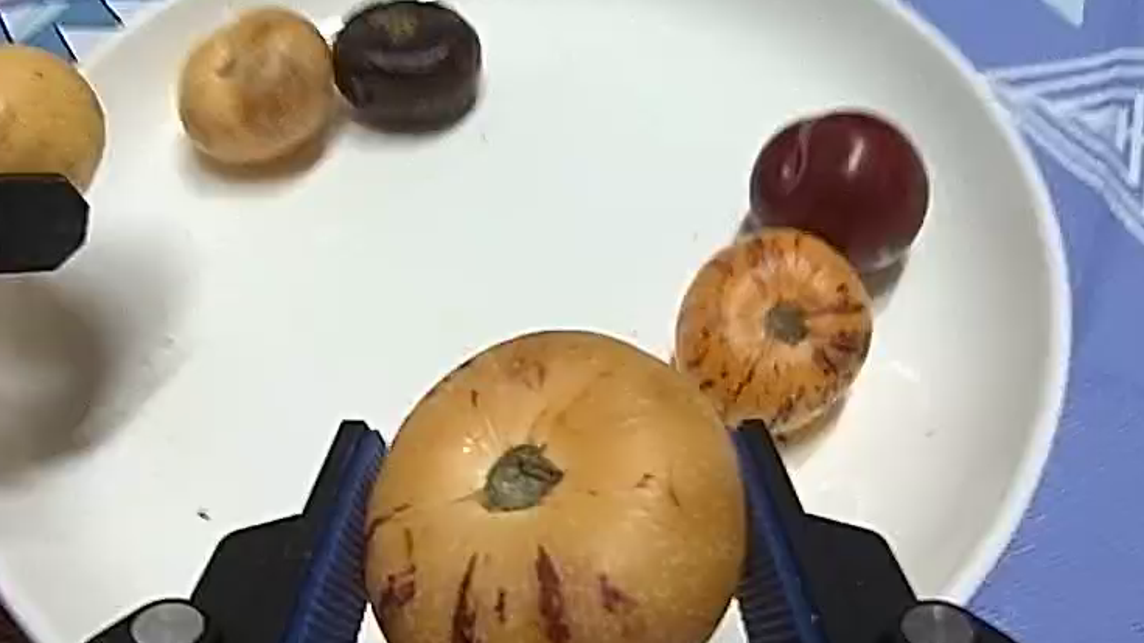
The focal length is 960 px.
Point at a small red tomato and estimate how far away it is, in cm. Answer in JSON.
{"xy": [843, 180], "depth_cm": 19.3}
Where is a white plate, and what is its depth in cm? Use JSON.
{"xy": [153, 398], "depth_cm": 20.5}
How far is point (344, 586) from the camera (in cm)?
9.7
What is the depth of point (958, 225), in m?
0.21
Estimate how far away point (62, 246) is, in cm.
15.9
